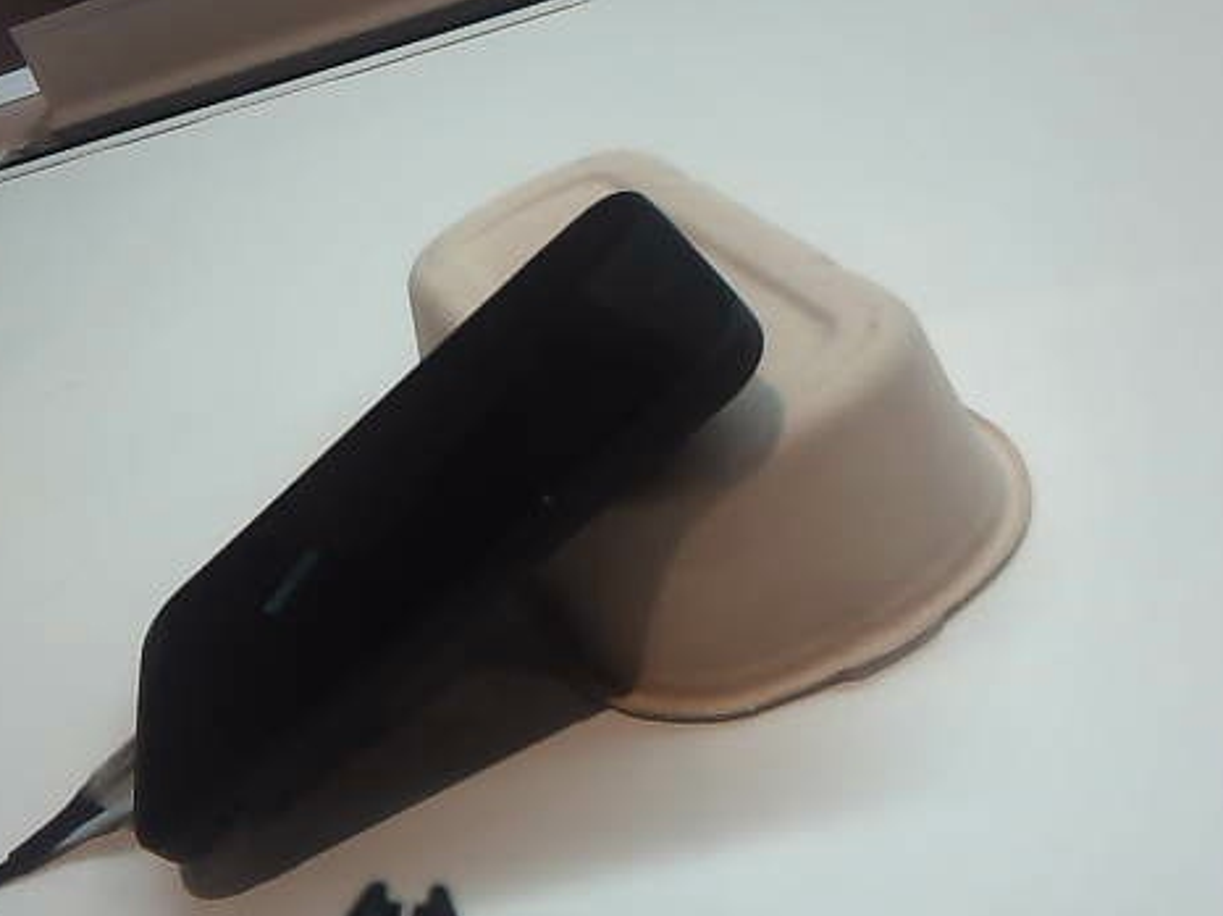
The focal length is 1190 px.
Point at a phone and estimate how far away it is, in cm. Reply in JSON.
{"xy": [282, 660], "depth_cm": 25.0}
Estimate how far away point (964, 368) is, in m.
0.299
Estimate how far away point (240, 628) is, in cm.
26.9
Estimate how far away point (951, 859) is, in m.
0.205
